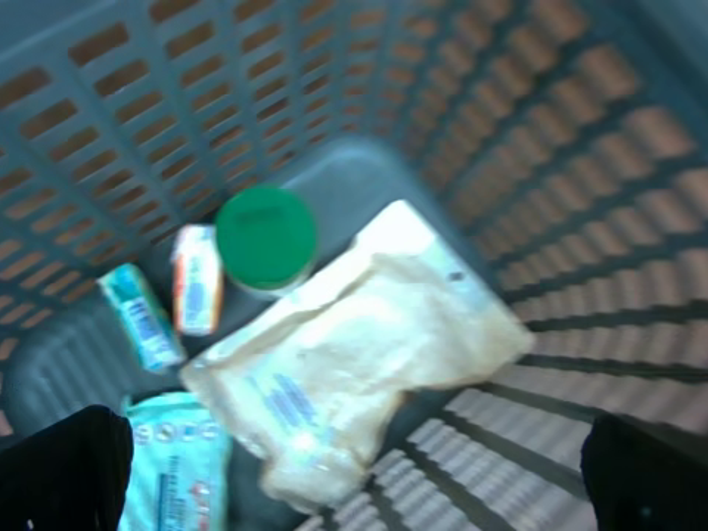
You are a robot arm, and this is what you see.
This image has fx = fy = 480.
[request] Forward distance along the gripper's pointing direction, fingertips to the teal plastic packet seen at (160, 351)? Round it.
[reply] 19 centimeters
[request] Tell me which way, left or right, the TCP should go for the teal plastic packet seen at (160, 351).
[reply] left
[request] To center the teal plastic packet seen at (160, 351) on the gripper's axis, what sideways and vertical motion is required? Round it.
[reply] 13 centimeters to the left, then 12 centimeters down
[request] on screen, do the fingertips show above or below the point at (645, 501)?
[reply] above
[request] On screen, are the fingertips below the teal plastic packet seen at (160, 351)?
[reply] yes
